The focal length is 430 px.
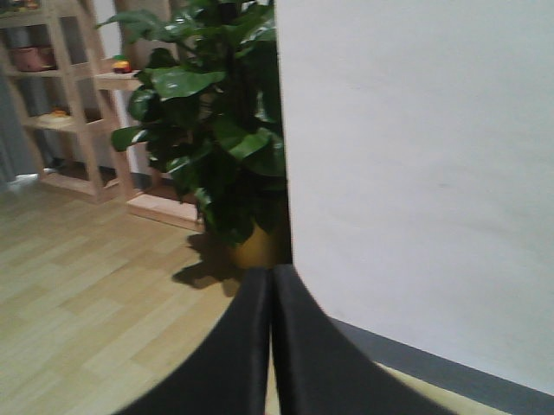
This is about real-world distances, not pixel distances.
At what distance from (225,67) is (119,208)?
137.6 cm

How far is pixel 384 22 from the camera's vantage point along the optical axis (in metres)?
0.97

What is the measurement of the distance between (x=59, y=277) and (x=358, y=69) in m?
1.60

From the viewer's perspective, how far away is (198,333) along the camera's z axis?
4.975 feet

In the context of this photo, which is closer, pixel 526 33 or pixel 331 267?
pixel 526 33

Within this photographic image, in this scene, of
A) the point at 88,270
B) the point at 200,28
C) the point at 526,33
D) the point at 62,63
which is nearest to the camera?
the point at 526,33

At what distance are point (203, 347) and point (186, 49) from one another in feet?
5.49

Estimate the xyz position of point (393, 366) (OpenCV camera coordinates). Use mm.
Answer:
(379, 541, 1316)

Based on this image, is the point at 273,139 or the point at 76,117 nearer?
the point at 273,139

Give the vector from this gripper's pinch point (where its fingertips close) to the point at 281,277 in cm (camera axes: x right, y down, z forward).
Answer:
(0.3, -0.8, -1.2)

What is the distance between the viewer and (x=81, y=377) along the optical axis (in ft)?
4.49

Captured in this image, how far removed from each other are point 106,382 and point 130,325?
0.865 feet

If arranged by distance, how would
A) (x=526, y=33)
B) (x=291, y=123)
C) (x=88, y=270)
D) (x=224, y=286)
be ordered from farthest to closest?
1. (x=88, y=270)
2. (x=224, y=286)
3. (x=291, y=123)
4. (x=526, y=33)

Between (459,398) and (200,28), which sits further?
(200,28)

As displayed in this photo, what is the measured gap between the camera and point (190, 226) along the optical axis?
7.429 ft

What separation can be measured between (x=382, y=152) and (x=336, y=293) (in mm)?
498

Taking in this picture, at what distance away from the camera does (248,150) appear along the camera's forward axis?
1.31 m

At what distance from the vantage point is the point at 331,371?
7.0 cm

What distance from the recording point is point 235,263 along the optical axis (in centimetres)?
188.3

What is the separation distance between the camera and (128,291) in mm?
1781

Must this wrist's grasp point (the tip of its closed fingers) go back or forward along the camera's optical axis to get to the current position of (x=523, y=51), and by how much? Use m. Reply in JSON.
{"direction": "forward", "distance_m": 0.715}

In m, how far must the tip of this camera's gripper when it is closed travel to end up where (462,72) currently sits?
0.93

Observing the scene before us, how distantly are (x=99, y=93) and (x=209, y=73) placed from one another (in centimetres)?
131.0

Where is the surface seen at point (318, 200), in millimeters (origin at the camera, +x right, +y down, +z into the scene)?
(144, 35, 1245)

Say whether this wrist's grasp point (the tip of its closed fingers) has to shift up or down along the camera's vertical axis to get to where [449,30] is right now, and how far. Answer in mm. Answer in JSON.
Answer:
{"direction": "up", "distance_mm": 356}

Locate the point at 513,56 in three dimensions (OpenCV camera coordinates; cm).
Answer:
(47.8, -25.7, 84.8)

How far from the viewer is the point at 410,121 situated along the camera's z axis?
3.310 feet
